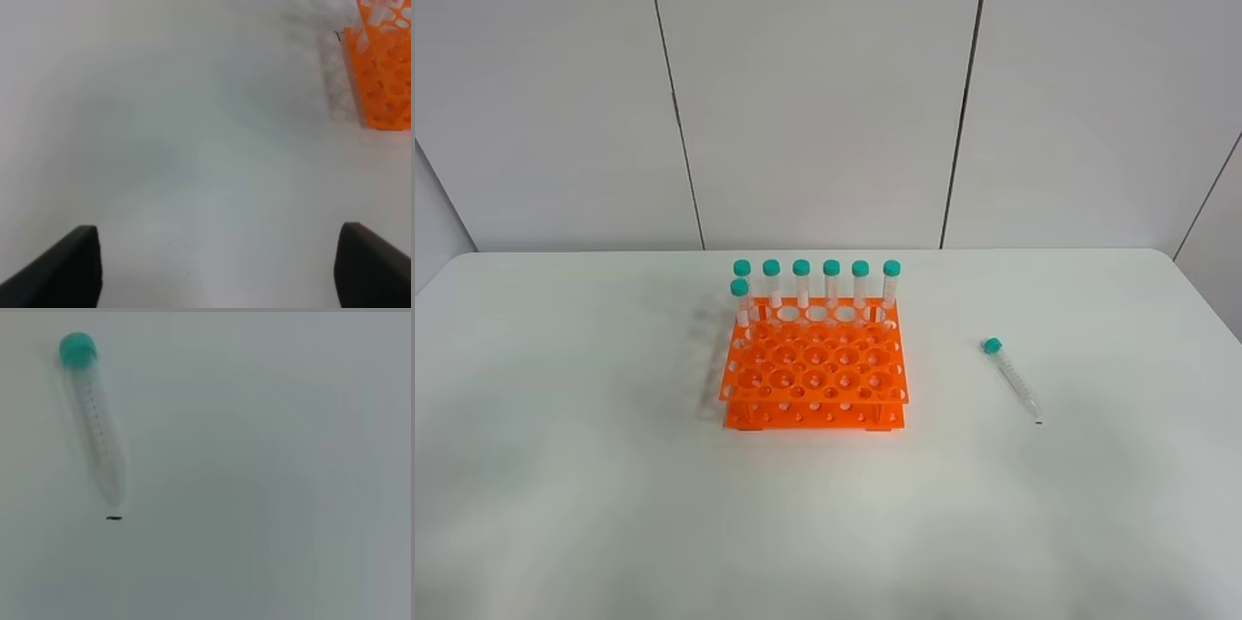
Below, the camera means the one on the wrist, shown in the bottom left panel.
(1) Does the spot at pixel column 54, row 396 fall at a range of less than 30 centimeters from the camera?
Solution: no
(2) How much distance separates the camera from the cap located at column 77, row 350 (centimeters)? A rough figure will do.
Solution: 52 centimeters
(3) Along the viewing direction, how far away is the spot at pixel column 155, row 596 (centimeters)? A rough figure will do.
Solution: 42 centimeters
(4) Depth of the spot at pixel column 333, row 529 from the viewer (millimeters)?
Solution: 450 millimeters
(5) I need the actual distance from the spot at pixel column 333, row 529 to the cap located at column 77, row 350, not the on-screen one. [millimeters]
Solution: 182 millimeters
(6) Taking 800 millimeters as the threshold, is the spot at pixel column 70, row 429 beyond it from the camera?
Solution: no
